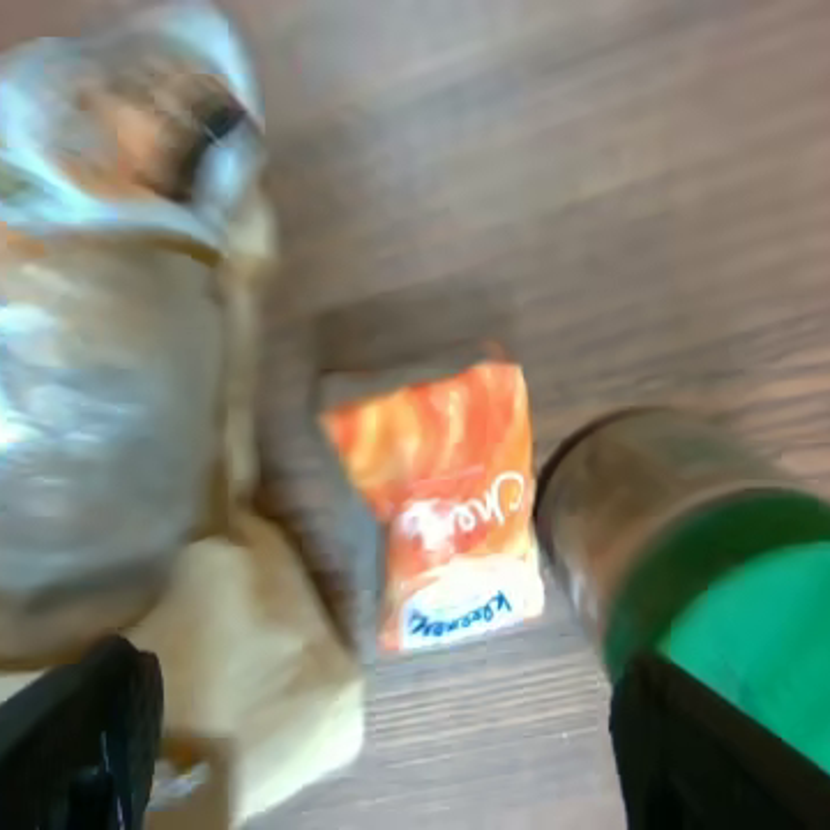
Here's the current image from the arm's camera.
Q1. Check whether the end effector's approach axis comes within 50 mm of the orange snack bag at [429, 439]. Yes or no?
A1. yes

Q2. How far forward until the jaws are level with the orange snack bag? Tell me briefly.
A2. Approx. 91 mm.

